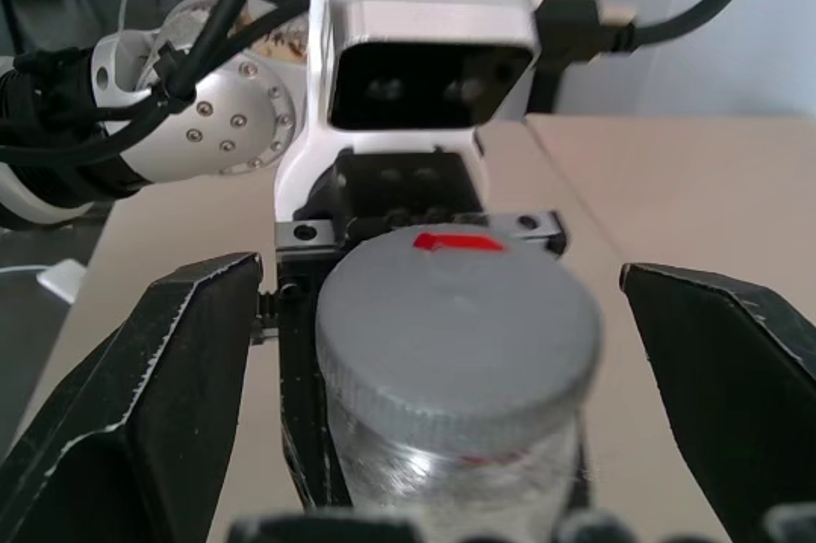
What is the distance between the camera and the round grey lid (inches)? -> 3.7
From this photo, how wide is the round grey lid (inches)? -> 1.8
